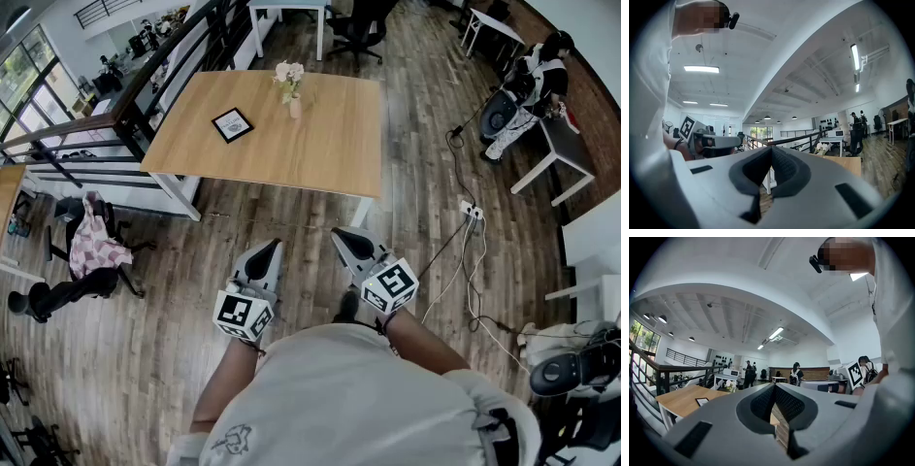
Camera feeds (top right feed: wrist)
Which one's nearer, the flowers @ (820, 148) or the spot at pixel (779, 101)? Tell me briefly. It looks like the flowers @ (820, 148) is nearer.
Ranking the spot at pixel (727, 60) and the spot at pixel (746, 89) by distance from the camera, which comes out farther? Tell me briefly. The spot at pixel (746, 89) lies farther out.
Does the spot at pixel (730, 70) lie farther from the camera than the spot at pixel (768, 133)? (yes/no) No.
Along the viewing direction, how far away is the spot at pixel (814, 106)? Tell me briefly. About 5.95 m.
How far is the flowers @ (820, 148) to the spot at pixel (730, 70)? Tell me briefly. Somewhere around 3.57 m.
